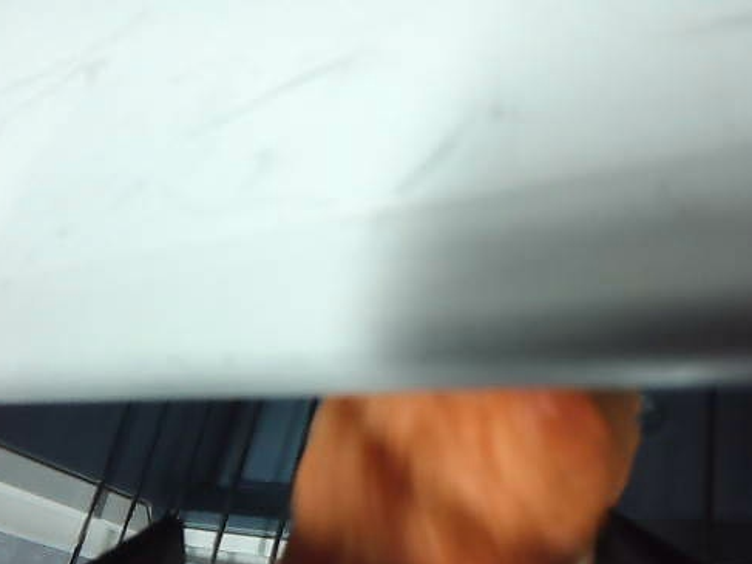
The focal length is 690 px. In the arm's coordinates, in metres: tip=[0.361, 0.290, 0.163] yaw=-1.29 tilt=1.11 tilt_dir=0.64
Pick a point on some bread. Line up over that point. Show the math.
Bread: pixel (447, 558)
Where the gripper would land: (394, 536)
Error right in the image ≈ 0.020 m
Error up in the image ≈ -0.014 m
Image right, in the arm's axes = (cos(yaw), sin(yaw)) = (cos(-1.29), sin(-1.29)) = (0.277, -0.961)
Image up, in the arm's axes = (-sin(yaw), cos(yaw)) = (0.961, 0.277)
Move = error right × image right + error up × image up = 0.020 × (0.277, -0.961) + (-0.014) × (0.961, 0.277) = (-0.008, -0.023) m
Target = tip + move = (0.361, 0.290) + (-0.008, -0.023) = (0.353, 0.267) m
Length of the move = √((-0.008)² + (-0.023)²) = 0.024 m
Lined up already (within 0.02 m)? 0.024 ≥ 0.02, so no
